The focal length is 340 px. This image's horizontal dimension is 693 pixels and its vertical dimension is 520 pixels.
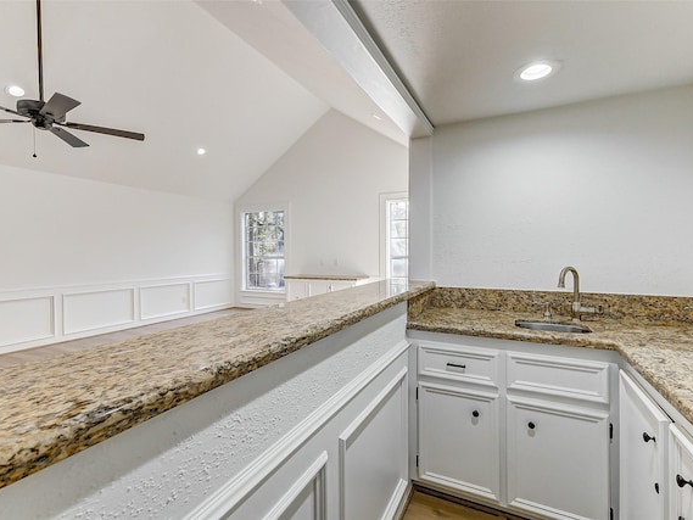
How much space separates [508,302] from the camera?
2.29m

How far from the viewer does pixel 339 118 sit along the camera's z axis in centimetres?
619

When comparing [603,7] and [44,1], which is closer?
[603,7]

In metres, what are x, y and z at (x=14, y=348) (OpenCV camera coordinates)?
(-4.28, 1.15, 4.43)

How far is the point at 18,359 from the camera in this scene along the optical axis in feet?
13.6

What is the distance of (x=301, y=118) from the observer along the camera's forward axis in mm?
6166

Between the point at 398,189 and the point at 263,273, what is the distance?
11.3 ft

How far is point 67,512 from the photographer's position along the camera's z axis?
0.45 metres

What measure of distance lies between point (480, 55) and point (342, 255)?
15.9 ft

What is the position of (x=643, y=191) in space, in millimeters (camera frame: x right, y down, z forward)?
(1702, -391, 1976)

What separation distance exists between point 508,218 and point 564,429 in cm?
127

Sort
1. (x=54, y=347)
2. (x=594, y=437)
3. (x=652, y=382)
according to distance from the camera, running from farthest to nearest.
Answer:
(x=54, y=347) > (x=594, y=437) > (x=652, y=382)

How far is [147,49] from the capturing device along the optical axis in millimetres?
3709

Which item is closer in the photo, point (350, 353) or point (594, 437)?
point (350, 353)

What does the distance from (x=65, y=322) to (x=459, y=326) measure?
5.53m

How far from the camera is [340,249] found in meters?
6.30

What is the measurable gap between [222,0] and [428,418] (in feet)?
10.2

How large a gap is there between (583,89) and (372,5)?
138 centimetres

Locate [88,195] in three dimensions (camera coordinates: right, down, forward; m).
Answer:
(-3.86, -0.97, 5.14)

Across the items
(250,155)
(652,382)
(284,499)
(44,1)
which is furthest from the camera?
(250,155)

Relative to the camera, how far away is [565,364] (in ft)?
5.26

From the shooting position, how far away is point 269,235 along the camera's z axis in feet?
23.8

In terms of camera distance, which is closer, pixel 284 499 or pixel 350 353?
pixel 284 499
